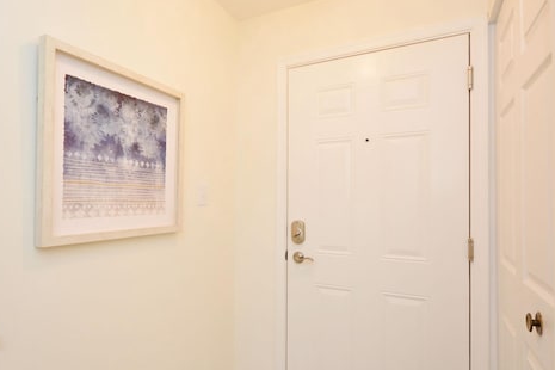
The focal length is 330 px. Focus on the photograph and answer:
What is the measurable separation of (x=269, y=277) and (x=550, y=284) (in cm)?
137

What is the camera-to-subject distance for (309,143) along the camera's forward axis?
193 cm

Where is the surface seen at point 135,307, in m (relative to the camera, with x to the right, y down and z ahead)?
(-0.62, 0.53, 1.35)

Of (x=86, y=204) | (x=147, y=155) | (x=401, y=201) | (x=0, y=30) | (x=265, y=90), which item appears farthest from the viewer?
(x=265, y=90)

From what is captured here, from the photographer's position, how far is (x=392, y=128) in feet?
5.75

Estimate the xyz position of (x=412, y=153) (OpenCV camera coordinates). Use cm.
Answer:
(67, -16, 172)

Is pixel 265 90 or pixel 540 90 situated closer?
pixel 540 90

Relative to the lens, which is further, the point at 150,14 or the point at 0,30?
the point at 150,14

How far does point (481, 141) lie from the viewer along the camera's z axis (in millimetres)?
1593

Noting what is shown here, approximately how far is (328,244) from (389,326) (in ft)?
1.68

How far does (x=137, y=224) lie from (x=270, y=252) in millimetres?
885

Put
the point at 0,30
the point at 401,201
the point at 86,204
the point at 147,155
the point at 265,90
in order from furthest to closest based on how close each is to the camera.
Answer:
the point at 265,90
the point at 401,201
the point at 147,155
the point at 86,204
the point at 0,30

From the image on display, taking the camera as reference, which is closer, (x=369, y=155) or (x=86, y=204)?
(x=86, y=204)

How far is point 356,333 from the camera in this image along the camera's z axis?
1778mm

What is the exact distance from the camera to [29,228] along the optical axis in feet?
3.17

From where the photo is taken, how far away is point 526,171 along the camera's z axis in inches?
43.8

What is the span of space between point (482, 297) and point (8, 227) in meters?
1.90

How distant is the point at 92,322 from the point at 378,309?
1362 mm

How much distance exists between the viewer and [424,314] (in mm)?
1659

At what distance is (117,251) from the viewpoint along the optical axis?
1.27m

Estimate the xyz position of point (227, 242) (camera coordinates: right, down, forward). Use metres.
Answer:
(-0.32, 0.37, 2.02)

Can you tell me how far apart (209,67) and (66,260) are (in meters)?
1.29

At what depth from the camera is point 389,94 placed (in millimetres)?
1778
